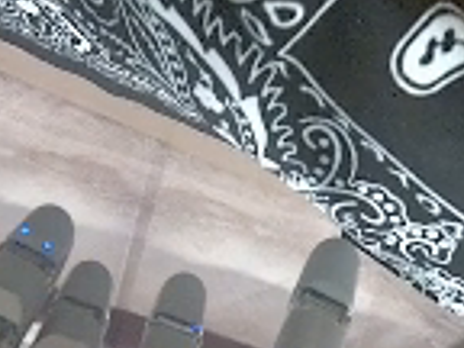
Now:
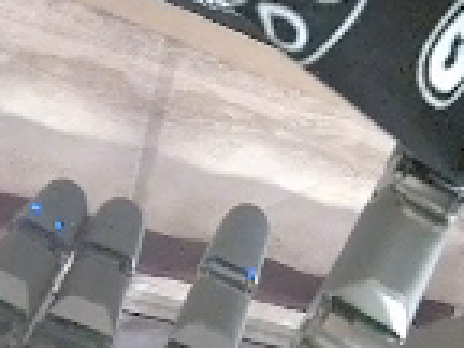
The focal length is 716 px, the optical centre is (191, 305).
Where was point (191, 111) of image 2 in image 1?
[177, 206]
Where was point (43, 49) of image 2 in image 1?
[45, 147]
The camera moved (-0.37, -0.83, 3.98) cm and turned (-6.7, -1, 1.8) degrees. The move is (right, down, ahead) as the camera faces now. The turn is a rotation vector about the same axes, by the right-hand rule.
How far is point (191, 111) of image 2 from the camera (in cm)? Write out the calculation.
Match in image 1: (177, 206)
Lens distortion: small, but non-square pixels can throw off triangulation
Depth by eye ≈ 60.4 cm
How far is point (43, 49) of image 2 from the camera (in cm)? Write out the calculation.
Match in image 1: (45, 147)
Lens distortion: small, but non-square pixels can throw off triangulation
Depth by eye ≈ 57.7 cm
